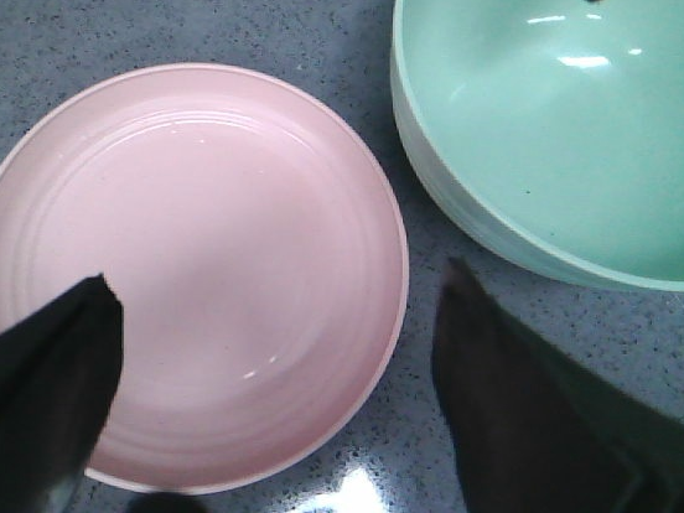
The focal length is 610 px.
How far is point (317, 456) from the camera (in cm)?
27.6
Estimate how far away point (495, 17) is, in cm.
33.7
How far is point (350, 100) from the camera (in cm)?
34.4
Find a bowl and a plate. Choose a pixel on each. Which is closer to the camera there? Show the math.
Bowl: pixel (542, 98), depth: about 34.4 cm
Plate: pixel (231, 208), depth: about 31.1 cm
Compare the depths: 31.1 < 34.4
Closer to the camera: plate
